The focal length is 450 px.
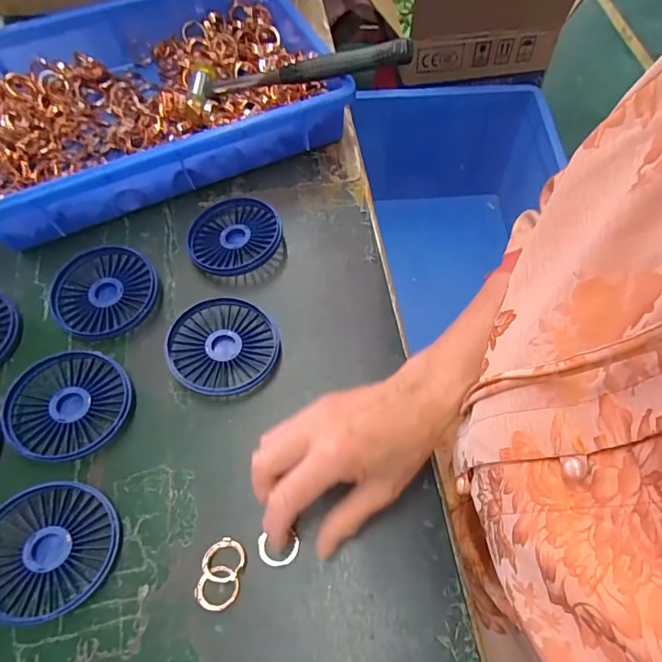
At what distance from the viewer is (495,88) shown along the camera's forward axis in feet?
2.497

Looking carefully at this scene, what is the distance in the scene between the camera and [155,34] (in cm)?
56.8

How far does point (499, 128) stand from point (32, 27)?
680mm

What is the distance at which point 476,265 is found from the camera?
3.143 feet

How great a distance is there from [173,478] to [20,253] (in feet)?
0.886

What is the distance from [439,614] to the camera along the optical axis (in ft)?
0.961

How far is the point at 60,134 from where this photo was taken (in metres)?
0.516

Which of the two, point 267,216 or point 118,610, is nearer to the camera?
point 118,610

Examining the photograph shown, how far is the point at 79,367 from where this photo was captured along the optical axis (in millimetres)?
393

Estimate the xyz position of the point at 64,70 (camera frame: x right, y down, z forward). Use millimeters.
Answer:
(-278, -275, 544)

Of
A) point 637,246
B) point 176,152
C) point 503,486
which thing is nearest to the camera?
point 637,246

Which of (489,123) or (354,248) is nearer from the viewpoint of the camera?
(354,248)

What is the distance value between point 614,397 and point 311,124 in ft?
1.289

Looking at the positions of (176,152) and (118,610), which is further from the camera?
(176,152)

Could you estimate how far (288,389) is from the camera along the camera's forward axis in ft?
1.245

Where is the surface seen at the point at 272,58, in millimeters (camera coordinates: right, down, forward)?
(-60, -297, 536)

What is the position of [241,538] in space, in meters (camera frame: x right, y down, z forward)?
(-0.062, 0.149, 0.322)

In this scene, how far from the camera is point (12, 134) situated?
0.500 m

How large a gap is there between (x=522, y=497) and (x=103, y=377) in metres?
0.330

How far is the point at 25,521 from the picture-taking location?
33.5 cm

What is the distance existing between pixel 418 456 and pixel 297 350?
150 mm

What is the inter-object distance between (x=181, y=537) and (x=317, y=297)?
0.223 meters

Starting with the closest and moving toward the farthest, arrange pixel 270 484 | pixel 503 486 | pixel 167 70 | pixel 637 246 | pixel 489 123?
pixel 637 246 < pixel 503 486 < pixel 270 484 < pixel 167 70 < pixel 489 123
